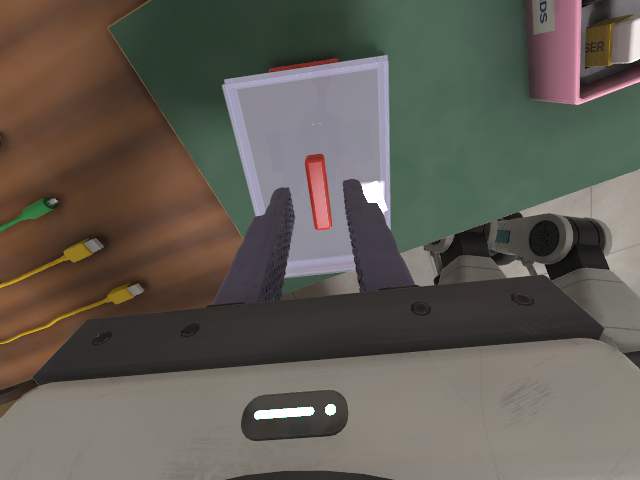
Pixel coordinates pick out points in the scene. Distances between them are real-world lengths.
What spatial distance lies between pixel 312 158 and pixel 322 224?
5.0 centimetres

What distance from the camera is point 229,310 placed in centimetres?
8.0

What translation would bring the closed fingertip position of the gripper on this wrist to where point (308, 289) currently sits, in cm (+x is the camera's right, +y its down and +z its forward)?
(-4.9, 24.6, 107.7)

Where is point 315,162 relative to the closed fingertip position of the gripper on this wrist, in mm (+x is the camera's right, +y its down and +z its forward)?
(-2, -25, -6)

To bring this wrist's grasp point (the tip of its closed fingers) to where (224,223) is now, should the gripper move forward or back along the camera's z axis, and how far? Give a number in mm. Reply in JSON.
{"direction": "forward", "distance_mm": 79}

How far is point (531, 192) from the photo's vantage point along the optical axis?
257 millimetres

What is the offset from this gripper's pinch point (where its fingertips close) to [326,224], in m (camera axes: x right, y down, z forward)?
(0.006, 0.017, 0.017)

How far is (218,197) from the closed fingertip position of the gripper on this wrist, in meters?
0.10

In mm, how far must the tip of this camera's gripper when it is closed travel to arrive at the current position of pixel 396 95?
101

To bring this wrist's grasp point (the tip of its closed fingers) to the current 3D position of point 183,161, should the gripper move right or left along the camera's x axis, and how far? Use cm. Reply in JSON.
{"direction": "left", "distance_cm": 11.8}

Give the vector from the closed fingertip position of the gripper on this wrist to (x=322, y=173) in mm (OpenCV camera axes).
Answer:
(3, -18, -2)

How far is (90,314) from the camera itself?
344 millimetres

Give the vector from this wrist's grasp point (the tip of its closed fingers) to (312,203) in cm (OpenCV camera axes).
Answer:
(-0.4, 0.2, 0.9)

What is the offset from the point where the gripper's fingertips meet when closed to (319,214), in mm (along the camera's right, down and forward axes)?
(1, 9, 13)

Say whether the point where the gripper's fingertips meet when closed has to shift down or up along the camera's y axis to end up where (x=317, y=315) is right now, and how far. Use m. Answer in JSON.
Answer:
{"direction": "down", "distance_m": 0.048}

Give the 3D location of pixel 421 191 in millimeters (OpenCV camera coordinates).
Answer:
(89, -43, 257)

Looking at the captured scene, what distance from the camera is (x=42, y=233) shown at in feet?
0.96

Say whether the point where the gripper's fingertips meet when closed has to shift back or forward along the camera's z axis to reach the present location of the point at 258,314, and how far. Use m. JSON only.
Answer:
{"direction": "back", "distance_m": 0.129}
